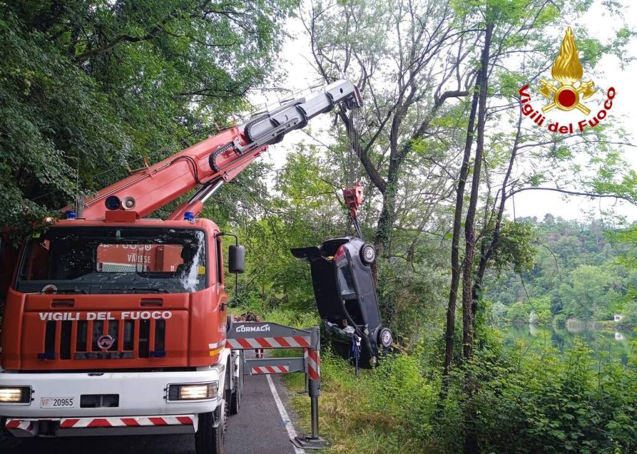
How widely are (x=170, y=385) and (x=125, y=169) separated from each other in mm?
5166

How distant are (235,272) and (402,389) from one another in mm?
3846

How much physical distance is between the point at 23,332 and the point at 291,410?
15.8 ft

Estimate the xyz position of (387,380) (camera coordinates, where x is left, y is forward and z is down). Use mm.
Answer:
(-1314, 9453, 2917)

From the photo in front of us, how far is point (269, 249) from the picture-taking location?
56.5ft

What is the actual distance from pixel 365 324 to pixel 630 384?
247 inches

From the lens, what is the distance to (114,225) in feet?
18.0

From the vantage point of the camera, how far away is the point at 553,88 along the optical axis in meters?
7.93

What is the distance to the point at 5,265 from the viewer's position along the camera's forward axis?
5.89 m

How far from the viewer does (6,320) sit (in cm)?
482

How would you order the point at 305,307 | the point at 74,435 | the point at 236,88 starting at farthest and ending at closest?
the point at 305,307 > the point at 236,88 > the point at 74,435

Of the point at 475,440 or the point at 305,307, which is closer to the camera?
the point at 475,440

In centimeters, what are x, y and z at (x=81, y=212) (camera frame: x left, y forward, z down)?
(275, 579, -17)

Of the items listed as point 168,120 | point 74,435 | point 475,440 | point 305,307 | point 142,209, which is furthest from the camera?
point 305,307

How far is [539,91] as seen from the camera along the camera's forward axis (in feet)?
26.8

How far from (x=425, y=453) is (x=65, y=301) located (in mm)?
4404

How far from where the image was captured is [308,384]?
6758mm

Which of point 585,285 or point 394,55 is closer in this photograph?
point 585,285

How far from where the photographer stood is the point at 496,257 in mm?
10664

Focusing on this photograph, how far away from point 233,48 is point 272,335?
9.17m

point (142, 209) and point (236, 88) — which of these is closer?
point (142, 209)

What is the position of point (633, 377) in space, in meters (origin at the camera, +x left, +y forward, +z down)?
(-3.28, 5.19, 1.57)

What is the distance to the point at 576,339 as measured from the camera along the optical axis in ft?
19.8
